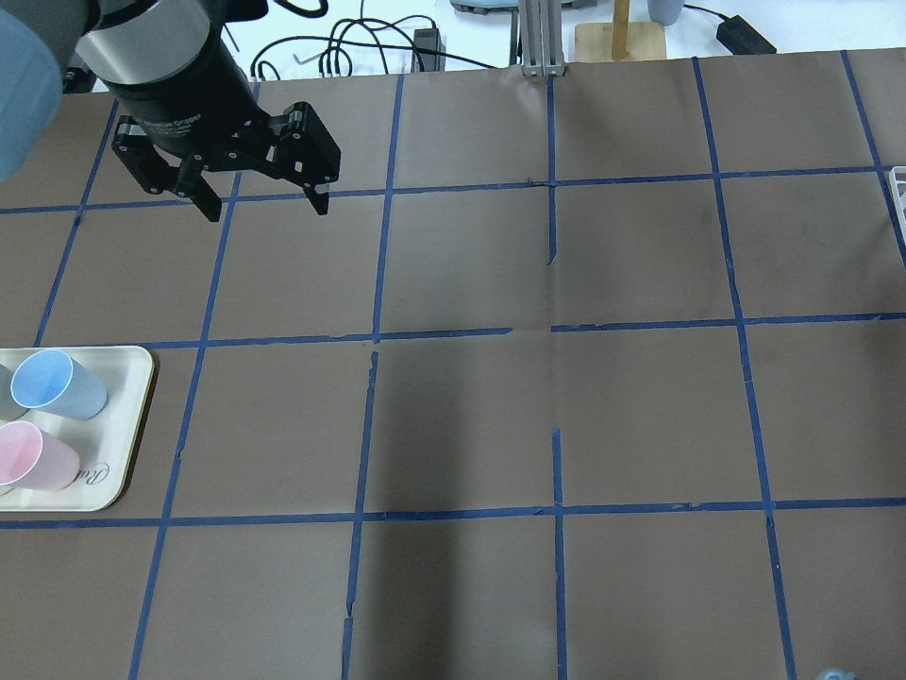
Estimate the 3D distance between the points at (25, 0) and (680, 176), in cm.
83.0
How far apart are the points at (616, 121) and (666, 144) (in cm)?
9.0
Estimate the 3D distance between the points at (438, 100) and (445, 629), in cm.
77.9
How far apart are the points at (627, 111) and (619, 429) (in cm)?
51.3
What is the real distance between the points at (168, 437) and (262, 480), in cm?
14.7
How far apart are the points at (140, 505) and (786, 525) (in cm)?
78.4
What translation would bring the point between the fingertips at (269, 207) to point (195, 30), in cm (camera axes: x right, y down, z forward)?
2.7, -6.9, -17.0
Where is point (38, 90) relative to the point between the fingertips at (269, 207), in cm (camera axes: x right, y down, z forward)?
2.2, 0.9, -28.4
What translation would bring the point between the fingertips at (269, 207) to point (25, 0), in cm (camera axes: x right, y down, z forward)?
2.1, -2.5, -29.1
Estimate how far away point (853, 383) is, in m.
0.831
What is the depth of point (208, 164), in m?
0.486
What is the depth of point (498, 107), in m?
1.048
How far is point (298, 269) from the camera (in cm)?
94.5
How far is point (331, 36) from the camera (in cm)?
119.8
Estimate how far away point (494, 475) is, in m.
0.806
